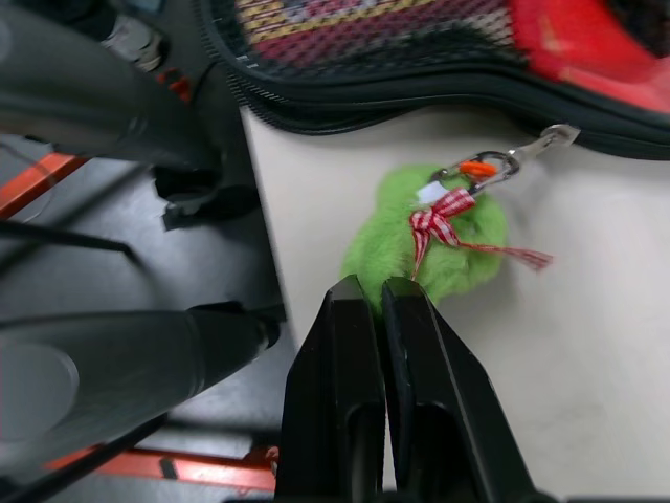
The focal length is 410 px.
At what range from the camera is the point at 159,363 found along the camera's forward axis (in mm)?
300

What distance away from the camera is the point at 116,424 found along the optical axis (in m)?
0.27

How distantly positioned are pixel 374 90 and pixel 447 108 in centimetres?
3.0

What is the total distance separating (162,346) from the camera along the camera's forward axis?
1.017 feet

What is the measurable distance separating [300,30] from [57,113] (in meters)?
0.27

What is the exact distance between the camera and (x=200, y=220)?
83.5 cm

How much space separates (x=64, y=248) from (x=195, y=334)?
0.66 meters

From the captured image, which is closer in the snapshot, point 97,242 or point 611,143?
point 611,143

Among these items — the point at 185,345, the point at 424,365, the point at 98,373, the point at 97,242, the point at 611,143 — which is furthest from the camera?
the point at 97,242

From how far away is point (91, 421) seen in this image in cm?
24.9

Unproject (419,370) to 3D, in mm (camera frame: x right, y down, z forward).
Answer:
(14, 19, 64)

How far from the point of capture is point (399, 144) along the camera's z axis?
0.461 ft

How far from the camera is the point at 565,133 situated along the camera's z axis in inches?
5.17

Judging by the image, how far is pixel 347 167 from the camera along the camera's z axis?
0.14 m

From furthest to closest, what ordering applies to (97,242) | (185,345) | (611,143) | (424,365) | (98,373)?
(97,242)
(185,345)
(98,373)
(611,143)
(424,365)

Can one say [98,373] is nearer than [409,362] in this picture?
No

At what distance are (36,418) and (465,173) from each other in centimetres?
25.6

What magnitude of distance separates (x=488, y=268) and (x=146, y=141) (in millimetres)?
397

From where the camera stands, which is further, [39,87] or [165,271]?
[165,271]

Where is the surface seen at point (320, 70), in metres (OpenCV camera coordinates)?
(-0.003, -0.058, 0.133)

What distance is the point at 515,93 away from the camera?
12.8 centimetres

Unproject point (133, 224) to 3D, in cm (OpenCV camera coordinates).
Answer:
(-40.1, -5.5, 84.0)

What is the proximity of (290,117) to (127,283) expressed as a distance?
0.80 metres
